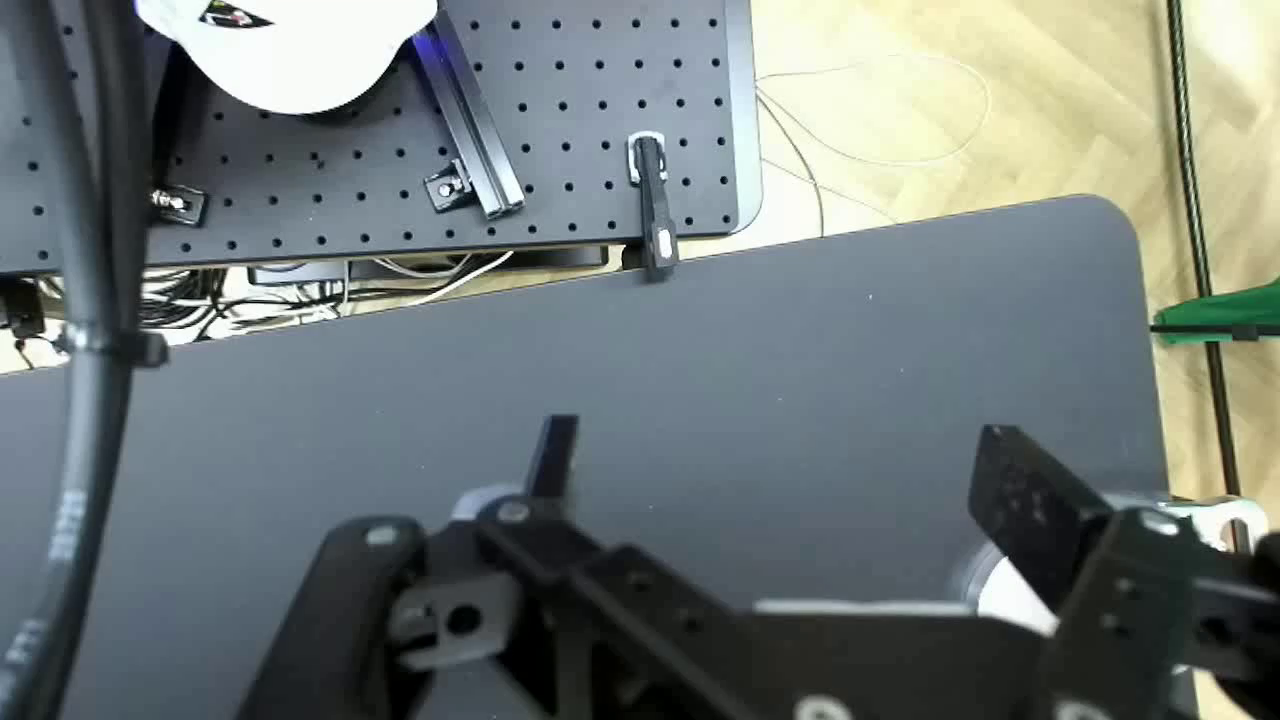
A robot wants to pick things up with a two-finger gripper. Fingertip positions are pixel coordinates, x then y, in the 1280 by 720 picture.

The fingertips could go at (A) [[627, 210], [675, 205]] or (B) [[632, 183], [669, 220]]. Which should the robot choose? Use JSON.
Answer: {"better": "A", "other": "finger_hits_object"}

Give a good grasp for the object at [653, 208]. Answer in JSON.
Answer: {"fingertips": [[625, 204], [676, 200]]}

